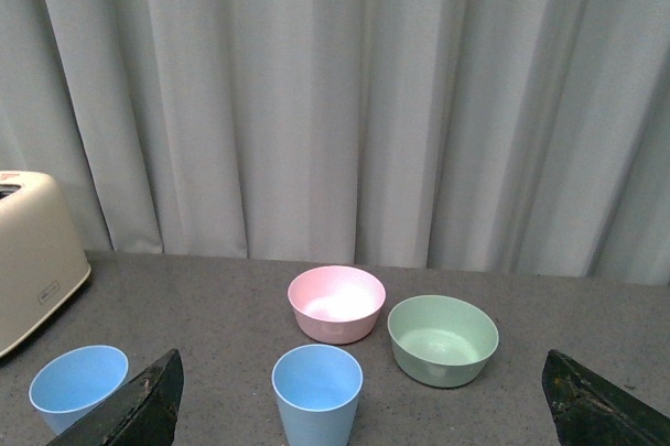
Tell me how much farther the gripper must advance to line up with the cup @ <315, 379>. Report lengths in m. 0.227
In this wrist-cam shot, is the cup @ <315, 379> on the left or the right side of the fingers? left
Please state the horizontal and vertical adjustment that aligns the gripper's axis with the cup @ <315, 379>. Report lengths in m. left 0.011, then down 0.232
